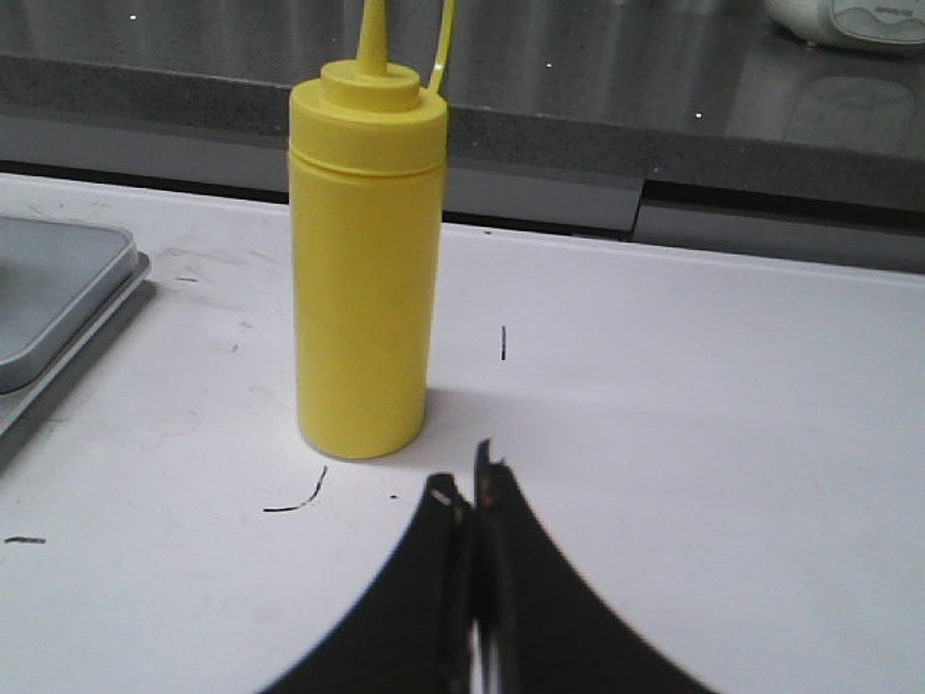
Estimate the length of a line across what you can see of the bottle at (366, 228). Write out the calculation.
Physical span: about 5.9 cm
Edge pixels: (292, 225), (441, 232)
Apparent span = sqrt((441 - 292)^2 + (232 - 225)^2) = 149 px
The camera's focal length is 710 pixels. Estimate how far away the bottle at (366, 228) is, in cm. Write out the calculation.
Depth = focal length * physical span / apparent span = 710 * 5.9 / 149 = 28.1 cm
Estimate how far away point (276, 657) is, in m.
0.255
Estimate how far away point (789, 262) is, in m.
0.566
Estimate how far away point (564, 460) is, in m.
0.354
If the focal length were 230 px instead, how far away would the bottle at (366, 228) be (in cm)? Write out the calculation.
Depth = focal length * physical span / apparent span = 230 * 5.9 / 149 = 9.1 cm
